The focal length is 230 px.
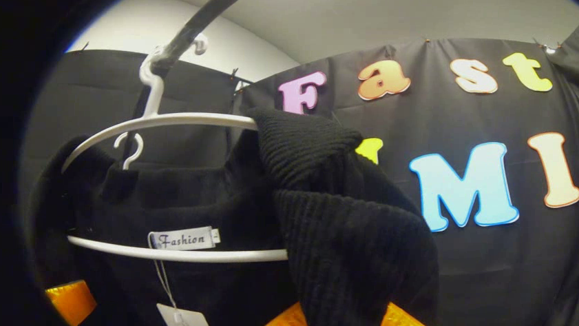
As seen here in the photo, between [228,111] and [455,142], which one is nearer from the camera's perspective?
[455,142]

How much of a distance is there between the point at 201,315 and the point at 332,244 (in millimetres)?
129

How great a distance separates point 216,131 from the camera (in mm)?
1215

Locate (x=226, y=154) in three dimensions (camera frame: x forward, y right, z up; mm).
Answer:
(1221, -357, 60)

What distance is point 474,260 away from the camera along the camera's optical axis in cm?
41.1

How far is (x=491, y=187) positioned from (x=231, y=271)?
28.28 inches

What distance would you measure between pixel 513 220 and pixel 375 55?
99.9 cm

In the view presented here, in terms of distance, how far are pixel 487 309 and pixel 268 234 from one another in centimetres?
74.2

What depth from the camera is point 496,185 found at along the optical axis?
443 millimetres

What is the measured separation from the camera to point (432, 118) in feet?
2.159

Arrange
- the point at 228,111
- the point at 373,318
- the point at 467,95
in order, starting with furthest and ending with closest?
the point at 228,111 > the point at 467,95 > the point at 373,318

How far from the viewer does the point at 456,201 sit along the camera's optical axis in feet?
1.692

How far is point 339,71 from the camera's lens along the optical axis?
100.9cm

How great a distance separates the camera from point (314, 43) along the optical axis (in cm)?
237.2

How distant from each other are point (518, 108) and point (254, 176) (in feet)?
2.943

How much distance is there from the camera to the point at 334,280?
0.072 metres

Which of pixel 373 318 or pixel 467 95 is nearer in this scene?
pixel 373 318

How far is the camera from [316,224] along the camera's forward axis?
0.080 m

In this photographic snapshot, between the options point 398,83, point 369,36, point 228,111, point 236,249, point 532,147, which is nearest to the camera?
point 236,249

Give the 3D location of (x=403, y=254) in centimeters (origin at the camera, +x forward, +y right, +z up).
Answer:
(7.8, 4.8, -4.5)

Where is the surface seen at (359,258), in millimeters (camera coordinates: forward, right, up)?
(74, 26, -42)

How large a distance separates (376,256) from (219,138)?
1.246 metres
